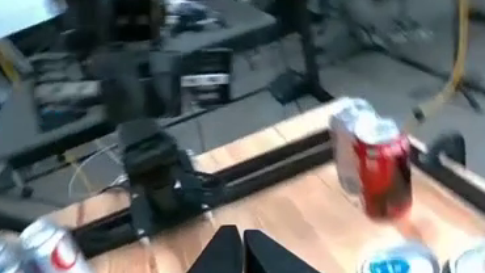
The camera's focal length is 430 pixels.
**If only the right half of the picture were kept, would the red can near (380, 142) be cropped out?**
No.

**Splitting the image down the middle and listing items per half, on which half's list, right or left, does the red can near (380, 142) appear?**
Right.

